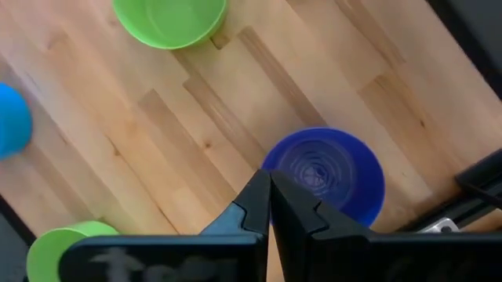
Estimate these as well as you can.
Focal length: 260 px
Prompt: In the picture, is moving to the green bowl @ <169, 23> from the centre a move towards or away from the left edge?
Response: towards

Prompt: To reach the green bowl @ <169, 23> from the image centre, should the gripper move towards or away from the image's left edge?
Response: towards

